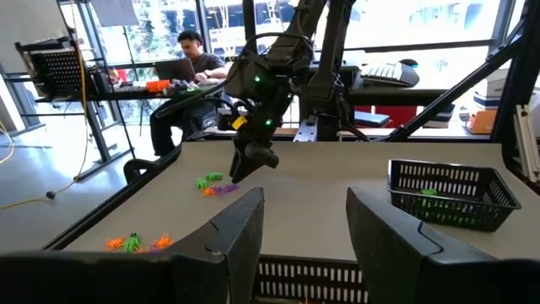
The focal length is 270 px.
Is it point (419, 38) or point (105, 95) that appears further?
point (419, 38)

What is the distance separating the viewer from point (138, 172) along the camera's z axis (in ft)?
1.968

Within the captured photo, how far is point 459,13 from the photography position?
2653mm

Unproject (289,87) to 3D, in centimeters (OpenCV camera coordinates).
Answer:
(3.0, -11.5, 46.9)

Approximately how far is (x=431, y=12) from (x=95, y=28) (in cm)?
357.9

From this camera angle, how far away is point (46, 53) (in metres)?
1.866

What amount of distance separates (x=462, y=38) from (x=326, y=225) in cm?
320.2

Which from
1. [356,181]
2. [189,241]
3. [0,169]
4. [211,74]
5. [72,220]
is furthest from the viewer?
[0,169]

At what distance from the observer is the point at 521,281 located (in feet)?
0.115

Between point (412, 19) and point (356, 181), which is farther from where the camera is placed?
point (412, 19)

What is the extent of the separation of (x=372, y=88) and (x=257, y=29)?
1.625ft

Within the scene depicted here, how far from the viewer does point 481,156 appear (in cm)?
54.8

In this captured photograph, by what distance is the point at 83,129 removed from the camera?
323.6 cm

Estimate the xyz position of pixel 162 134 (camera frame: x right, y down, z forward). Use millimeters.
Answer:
(-988, -178, 2448)

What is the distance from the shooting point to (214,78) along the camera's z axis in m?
2.300

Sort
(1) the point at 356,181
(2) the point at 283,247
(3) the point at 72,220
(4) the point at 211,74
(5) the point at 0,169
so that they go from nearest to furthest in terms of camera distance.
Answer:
(2) the point at 283,247, (1) the point at 356,181, (3) the point at 72,220, (4) the point at 211,74, (5) the point at 0,169

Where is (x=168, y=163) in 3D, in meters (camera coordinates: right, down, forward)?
(-0.244, 0.021, 0.640)

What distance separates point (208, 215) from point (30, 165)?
10.733ft

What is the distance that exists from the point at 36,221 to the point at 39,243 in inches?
11.65

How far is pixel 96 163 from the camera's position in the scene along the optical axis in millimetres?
2654

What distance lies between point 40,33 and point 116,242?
144.86 inches

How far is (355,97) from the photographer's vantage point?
96.7 centimetres

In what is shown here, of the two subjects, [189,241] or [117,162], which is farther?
[117,162]
